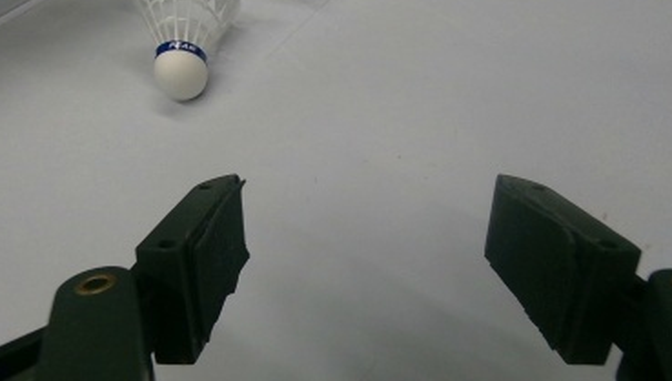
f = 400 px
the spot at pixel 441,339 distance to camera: 11.9 cm
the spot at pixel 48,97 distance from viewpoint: 22.9 cm
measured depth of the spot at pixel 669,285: 6.6 cm
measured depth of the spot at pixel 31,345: 6.1 cm
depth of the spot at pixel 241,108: 19.7 cm
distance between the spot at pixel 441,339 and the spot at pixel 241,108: 14.1 cm
